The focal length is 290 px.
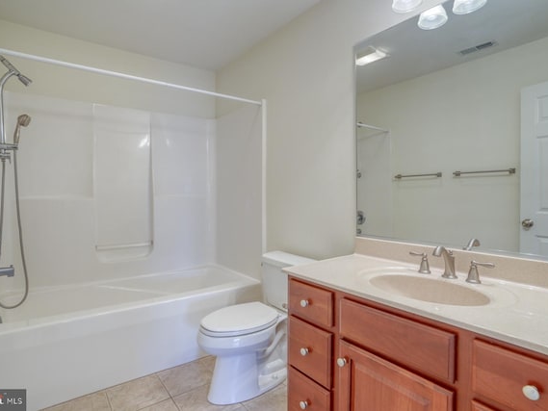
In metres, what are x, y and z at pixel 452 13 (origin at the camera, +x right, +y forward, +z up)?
(0.79, 1.31, 0.85)

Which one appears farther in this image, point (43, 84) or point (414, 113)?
point (43, 84)

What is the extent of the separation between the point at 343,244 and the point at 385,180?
0.45 metres

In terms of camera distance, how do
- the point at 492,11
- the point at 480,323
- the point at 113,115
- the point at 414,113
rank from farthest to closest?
the point at 113,115
the point at 414,113
the point at 492,11
the point at 480,323

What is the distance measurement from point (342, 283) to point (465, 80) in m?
1.02

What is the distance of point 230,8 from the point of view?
6.39ft

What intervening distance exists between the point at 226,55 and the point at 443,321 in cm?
265

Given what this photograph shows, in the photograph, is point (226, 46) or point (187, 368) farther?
point (226, 46)

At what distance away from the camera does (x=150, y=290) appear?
259 cm

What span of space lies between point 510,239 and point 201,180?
249 cm

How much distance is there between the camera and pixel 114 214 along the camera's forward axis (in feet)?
8.28

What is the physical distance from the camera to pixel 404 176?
153 cm

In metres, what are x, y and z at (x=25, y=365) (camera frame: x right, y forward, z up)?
(-1.32, 1.52, -0.85)

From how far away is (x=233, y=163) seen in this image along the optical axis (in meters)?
2.73

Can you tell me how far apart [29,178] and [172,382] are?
6.01ft

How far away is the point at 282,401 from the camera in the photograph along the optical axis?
168cm

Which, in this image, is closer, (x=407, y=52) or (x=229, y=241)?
(x=407, y=52)

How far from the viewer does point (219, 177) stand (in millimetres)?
2959

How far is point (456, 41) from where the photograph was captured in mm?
1312

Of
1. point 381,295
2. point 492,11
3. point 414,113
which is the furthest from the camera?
point 414,113

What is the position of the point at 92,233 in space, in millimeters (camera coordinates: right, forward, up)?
(-1522, 2422, -234)

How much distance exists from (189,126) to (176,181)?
56 centimetres

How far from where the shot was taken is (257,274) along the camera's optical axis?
2.46 m
